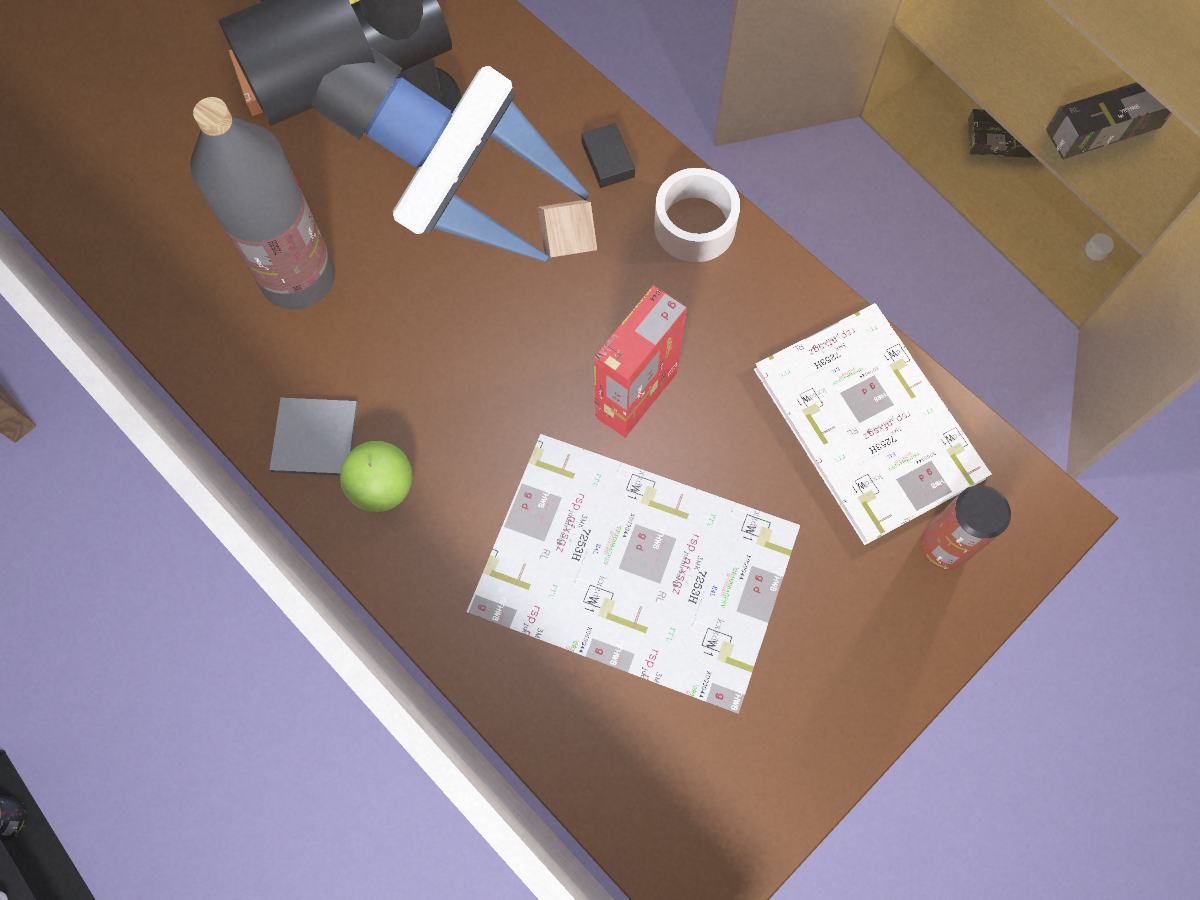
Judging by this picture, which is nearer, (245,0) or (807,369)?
(807,369)

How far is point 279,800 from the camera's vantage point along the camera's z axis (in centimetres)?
204.4

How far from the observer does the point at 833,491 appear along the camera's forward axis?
1238 millimetres

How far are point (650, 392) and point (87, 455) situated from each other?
1476mm

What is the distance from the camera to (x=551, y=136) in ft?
4.562

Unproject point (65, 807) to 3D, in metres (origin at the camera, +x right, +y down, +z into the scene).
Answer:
(-0.944, 0.631, 2.041)

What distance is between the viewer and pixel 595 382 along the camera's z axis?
3.851 ft

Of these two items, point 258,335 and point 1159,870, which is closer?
point 258,335

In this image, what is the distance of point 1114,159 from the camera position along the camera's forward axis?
2.114 meters

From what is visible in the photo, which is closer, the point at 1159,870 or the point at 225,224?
the point at 225,224

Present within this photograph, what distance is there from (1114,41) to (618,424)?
3.870 feet

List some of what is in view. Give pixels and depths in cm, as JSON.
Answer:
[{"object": "cube", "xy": [567, 228], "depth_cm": 92.6}]

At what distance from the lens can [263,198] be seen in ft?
3.638

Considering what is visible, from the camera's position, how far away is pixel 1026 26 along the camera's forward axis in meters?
2.212

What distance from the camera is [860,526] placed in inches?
47.74

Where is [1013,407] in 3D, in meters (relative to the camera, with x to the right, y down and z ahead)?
(0.817, -0.084, 2.285)

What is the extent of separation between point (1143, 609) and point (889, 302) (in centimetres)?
76.1

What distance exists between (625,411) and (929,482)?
33.5 centimetres
